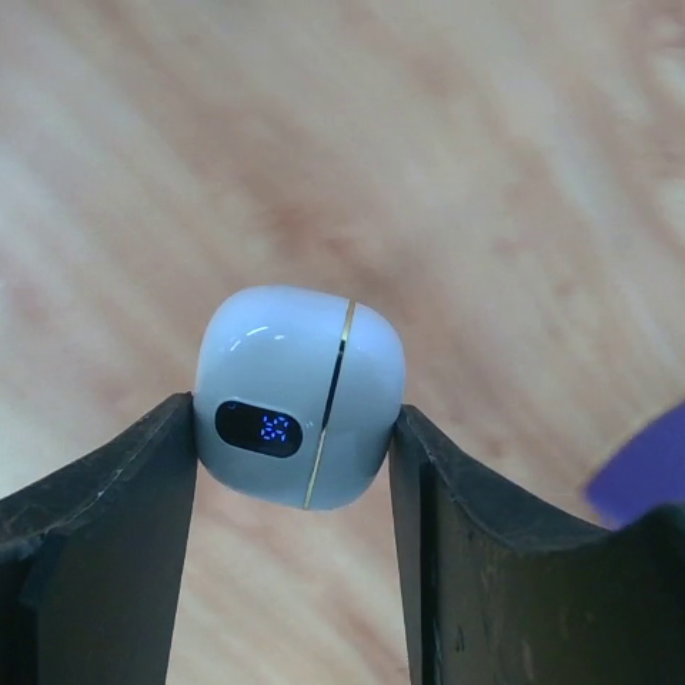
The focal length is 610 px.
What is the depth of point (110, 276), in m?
0.25
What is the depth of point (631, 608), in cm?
3.8
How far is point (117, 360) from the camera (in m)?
0.26
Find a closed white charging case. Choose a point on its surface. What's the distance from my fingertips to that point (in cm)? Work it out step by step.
Where the fingertips would meet: pixel (293, 413), depth ≈ 14.9 cm
Closed white charging case: pixel (297, 397), depth ≈ 12.6 cm
Forward = object depth - fingertip depth = 12.6 - 14.9 = -2.3 cm
Right of the fingertips ≈ 0.2 cm
Down from the fingertips ≈ -0.6 cm
Straight-line distance = √(forward² + right² + down²) = √((-2.3)² + 0.2² + (-0.6)²) = 2.4 cm
